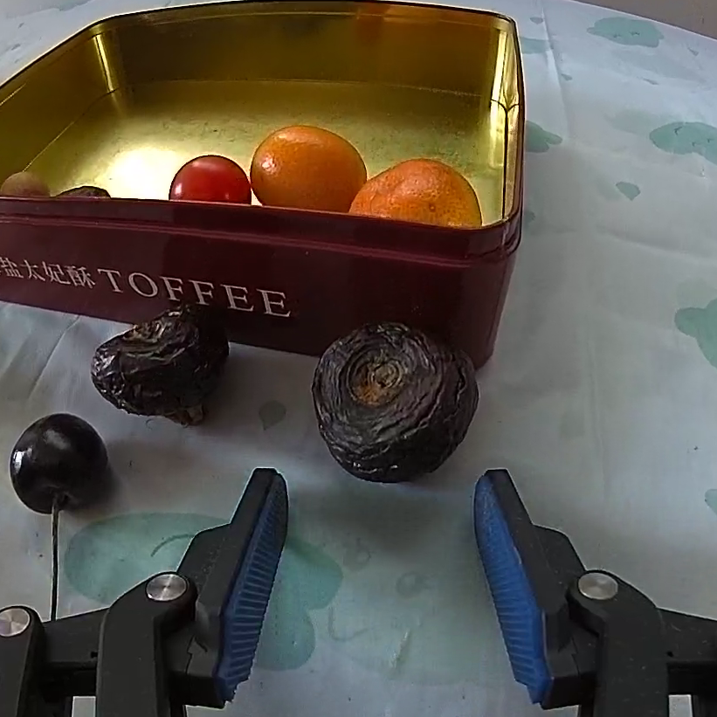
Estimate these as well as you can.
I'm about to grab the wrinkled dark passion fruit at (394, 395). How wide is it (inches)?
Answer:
1.5 in
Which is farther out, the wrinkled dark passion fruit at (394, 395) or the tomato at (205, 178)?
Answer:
the tomato
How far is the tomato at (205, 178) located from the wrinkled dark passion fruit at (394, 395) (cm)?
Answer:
10.2 cm
